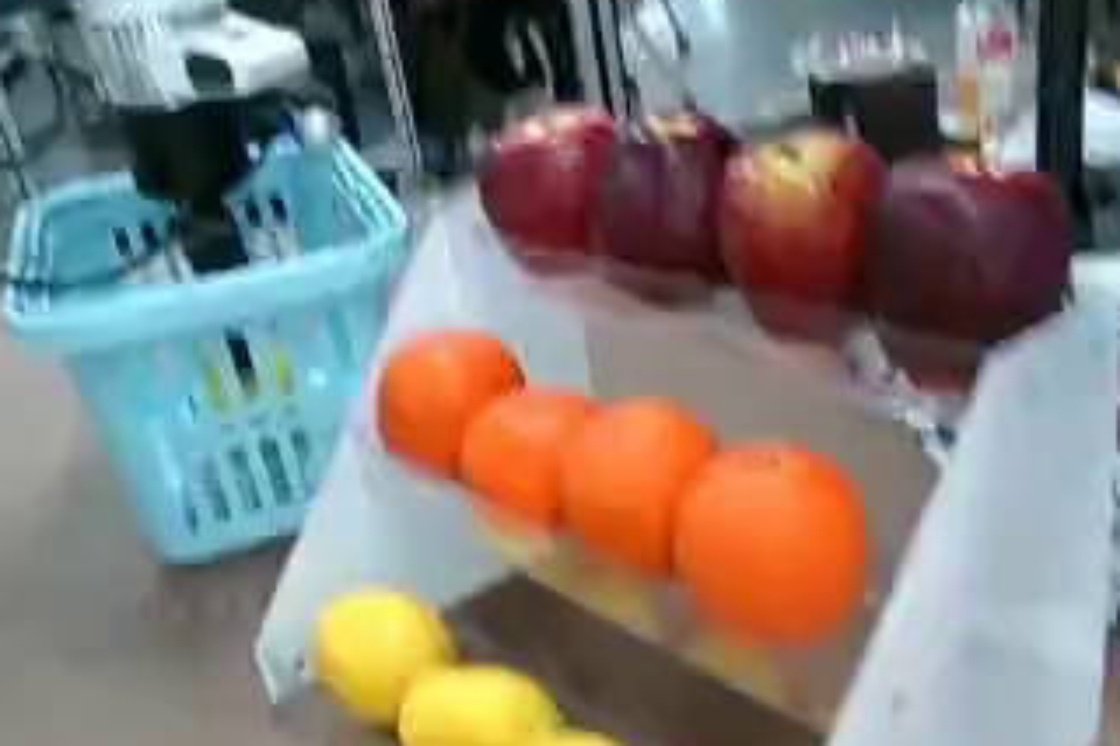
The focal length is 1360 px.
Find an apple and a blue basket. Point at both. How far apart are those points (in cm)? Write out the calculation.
Apple: pixel (803, 190), depth ≈ 51.7 cm
Blue basket: pixel (218, 383), depth ≈ 75.8 cm
Difference in the image plane ≈ 31.3 cm
Depth difference = 75.8 − 51.7 = 24.1 cm
Distance = √(difference in the image plane² + depth difference²) = √(31.3² + 24.1²) = 39.5 cm
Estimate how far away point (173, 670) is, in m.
0.740
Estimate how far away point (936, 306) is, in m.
0.487
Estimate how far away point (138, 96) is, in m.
0.804
